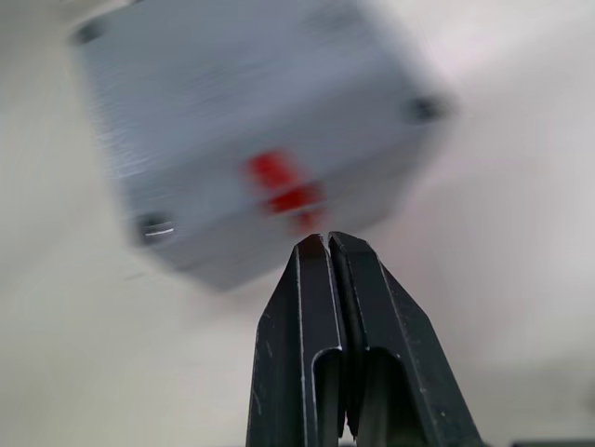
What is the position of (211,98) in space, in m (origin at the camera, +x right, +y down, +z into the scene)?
(-0.022, -0.032, 0.094)

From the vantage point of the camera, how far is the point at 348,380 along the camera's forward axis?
0.212ft

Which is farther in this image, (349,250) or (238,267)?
(238,267)

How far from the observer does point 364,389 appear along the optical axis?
0.208 ft

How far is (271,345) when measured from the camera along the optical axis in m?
0.06

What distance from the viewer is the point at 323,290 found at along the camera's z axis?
0.07m

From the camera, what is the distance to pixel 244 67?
96 mm

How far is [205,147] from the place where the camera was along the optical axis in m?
0.09

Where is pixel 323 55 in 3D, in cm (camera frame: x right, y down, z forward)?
(0.7, -4.3, 9.5)

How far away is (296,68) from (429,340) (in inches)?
2.82

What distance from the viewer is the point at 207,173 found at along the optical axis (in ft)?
0.29

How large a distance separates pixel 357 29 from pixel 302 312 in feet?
0.25

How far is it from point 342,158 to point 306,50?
0.105 feet

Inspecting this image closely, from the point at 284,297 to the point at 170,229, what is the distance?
0.04 meters

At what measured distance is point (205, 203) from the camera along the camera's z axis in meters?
0.09

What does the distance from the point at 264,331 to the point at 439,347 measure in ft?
0.10

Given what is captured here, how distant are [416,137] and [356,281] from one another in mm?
43

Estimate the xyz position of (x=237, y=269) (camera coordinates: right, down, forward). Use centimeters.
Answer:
(-2.0, 1.6, 12.0)

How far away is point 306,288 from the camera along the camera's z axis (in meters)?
0.07
